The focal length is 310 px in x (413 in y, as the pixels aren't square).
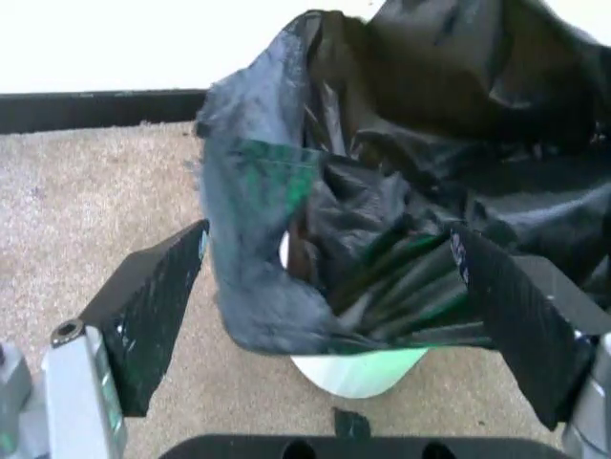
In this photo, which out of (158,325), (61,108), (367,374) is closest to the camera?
(158,325)

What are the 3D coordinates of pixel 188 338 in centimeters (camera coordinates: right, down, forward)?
(-14.6, 10.2, 39.4)

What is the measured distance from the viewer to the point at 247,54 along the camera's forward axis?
0.557 metres

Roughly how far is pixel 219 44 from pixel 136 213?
254 millimetres

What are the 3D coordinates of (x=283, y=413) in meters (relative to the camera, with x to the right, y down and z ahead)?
(-0.024, 0.163, 0.367)

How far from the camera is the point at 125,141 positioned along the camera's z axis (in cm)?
55.1

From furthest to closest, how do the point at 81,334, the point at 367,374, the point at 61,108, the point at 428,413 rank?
the point at 61,108, the point at 428,413, the point at 367,374, the point at 81,334

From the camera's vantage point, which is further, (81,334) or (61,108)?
(61,108)

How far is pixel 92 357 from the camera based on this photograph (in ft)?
0.217

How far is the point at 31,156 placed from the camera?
1.653 ft

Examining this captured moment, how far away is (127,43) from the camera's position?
0.492 metres

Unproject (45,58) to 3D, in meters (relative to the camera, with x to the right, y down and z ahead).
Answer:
(-0.400, -0.200, 0.476)

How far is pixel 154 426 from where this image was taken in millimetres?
338

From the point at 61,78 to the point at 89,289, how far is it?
0.282 metres

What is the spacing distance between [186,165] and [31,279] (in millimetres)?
247

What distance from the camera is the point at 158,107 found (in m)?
0.568

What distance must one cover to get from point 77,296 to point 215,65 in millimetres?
352

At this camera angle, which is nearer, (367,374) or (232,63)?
(367,374)

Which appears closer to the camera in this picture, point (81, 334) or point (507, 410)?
point (81, 334)

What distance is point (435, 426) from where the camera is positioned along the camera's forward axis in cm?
39.0

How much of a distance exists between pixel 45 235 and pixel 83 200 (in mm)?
63

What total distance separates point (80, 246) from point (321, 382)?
36.6 cm

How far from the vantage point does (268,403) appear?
370mm
